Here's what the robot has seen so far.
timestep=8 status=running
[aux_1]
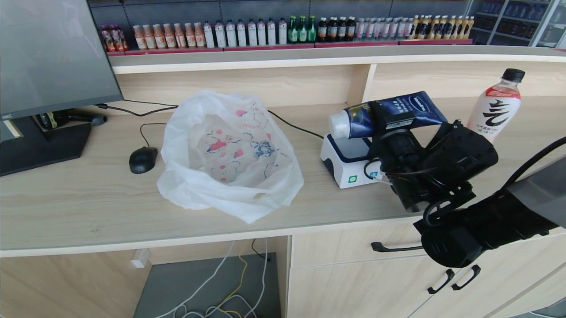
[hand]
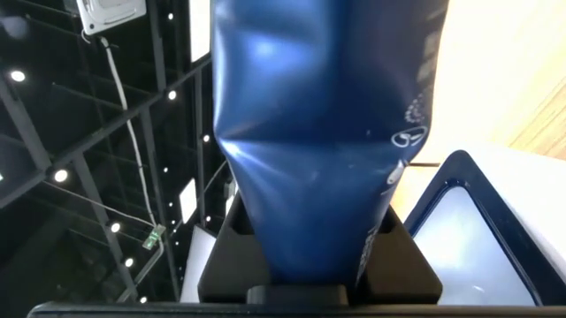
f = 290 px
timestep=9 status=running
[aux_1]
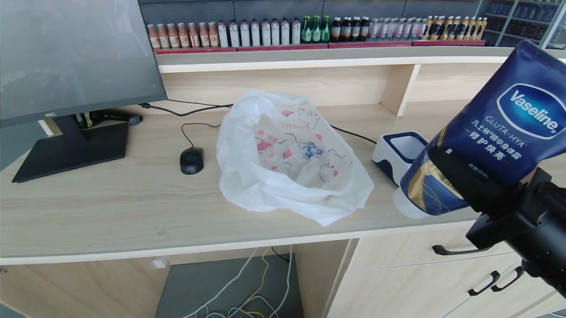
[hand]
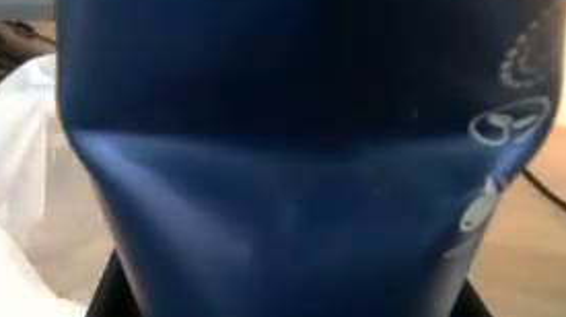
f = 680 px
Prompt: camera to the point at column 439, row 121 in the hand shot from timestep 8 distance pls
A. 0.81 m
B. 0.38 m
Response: B.

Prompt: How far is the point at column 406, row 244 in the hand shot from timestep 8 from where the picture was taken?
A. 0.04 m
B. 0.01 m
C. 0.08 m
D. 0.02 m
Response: C.

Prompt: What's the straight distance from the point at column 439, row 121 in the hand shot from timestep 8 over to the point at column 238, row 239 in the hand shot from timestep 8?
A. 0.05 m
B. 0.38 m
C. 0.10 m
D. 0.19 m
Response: B.

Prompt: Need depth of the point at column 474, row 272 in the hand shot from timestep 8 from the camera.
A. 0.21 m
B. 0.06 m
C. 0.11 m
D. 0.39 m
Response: C.

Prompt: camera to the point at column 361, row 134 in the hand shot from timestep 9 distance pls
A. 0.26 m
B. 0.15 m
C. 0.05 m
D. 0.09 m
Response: C.

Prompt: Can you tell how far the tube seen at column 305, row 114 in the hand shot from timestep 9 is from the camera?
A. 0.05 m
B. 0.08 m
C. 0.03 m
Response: A.

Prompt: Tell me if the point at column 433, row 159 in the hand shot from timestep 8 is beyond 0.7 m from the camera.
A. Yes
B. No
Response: B.

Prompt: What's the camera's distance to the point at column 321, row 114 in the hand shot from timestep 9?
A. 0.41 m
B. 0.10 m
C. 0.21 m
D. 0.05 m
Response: D.

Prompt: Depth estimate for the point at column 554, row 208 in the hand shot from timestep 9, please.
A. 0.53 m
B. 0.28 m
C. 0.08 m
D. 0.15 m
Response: A.

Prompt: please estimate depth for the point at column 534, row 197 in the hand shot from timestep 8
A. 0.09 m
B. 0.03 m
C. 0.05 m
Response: A.

